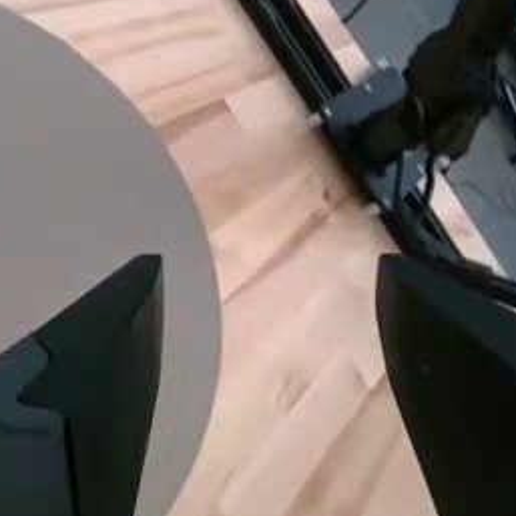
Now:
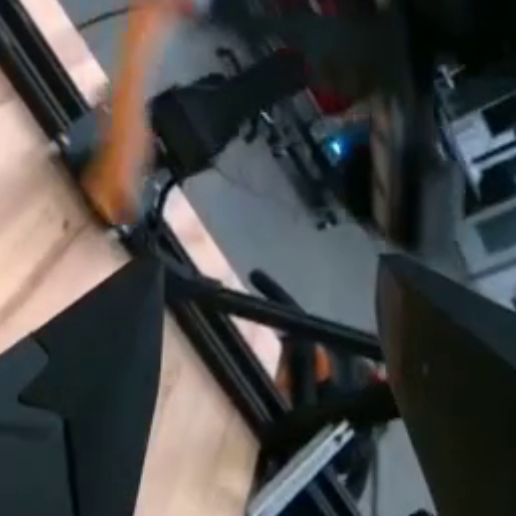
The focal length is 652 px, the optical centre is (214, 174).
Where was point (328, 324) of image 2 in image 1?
out of view
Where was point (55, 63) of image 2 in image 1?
[318, 42]
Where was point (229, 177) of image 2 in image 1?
[490, 199]
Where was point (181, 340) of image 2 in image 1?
hidden
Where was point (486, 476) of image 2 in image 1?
on the gripper
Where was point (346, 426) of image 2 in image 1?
out of view
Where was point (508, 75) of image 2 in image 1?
moved
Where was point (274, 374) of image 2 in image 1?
out of view
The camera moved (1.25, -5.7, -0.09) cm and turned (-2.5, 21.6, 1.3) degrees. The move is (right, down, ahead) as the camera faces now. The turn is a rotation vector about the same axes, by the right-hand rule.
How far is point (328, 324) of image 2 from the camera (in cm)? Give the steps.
In image 1: out of view, so can't triangulate
Estimated depth ≈ 67.8 cm
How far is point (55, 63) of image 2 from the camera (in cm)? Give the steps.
In image 1: (318, 42)
Lens distortion: small
Corrected for the turn = (318, 42) rotated by (2.5, -21.6, -1.3) degrees = (65, 10)
Parallax in y = 10 − 63 = -53 px
Pixels from centre = 10 − 174 = -164 px
Depth = (focal length × move down − pixels from centre × move ahead) ÷ parallax = (652 × (-5.7) − (-164) × (-0.09)) ÷ (-53) = (-3716.4 − 14.76) ÷ (-53) = -3731.16 ÷ (-53) = 70.4 cm
